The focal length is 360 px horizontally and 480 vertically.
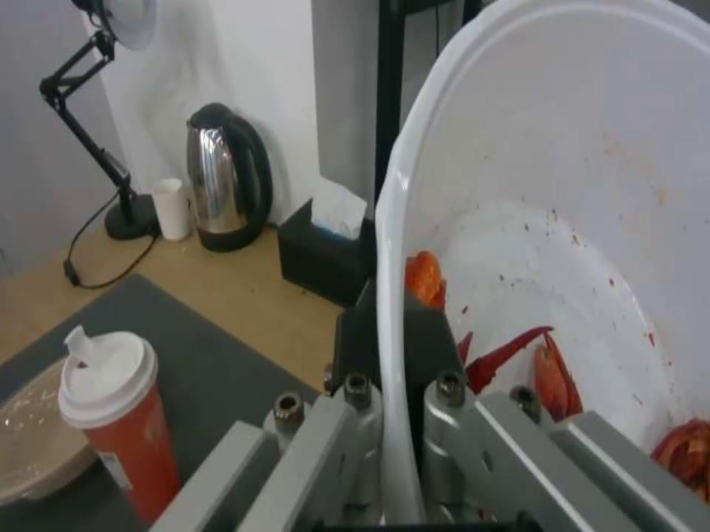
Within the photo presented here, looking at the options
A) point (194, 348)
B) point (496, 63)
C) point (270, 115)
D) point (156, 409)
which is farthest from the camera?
point (270, 115)

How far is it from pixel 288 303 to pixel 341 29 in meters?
0.42

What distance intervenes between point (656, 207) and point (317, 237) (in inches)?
22.91

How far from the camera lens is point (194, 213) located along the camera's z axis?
91.5 centimetres

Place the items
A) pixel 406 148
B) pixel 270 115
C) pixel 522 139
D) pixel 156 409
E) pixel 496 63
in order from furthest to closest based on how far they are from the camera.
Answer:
pixel 270 115 → pixel 156 409 → pixel 522 139 → pixel 496 63 → pixel 406 148

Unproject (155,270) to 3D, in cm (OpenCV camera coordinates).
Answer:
(-44.5, 0.3, 80.1)

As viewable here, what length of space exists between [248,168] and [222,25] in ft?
0.75

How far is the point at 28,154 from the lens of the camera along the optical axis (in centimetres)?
106.5

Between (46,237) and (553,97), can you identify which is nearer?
(553,97)

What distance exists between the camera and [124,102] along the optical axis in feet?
3.67

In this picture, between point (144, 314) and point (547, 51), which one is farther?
point (144, 314)

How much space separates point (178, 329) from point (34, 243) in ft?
2.78

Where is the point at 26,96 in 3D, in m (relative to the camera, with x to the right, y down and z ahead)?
(-0.929, -0.368, 1.016)

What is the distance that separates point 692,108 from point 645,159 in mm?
23

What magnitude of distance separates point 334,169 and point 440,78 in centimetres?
69.5

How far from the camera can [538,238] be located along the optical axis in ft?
0.66

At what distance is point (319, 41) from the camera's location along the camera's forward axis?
2.190 ft

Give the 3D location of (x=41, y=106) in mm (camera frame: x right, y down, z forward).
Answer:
(-916, -356, 1044)

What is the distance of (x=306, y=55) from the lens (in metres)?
0.67

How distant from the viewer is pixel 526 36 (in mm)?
147

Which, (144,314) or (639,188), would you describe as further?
(144,314)

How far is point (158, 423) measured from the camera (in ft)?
1.34

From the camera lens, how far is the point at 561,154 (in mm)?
189
